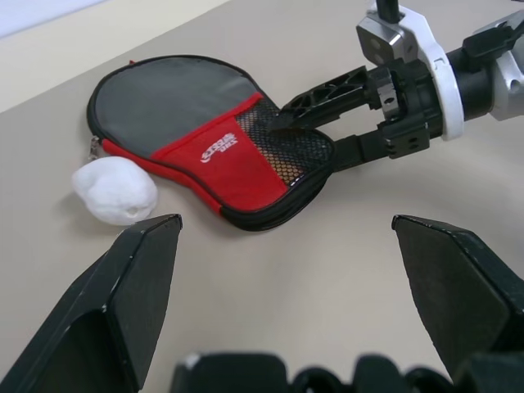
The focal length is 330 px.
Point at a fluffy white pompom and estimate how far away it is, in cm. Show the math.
Location: (114, 191)
Edges: (89, 210), (144, 171)
Apparent span = sqrt((144 - 89)**2 + (210 - 171)**2) = 67 px
True span ~ 5.0 cm
Distance = focal length * true span / apparent span = 330 * 5.0 / 67 = 24.6 cm
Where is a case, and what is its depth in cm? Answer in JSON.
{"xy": [208, 151], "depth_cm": 28.4}
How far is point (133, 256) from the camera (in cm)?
6.8
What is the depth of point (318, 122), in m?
0.23
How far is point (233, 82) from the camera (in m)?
0.36
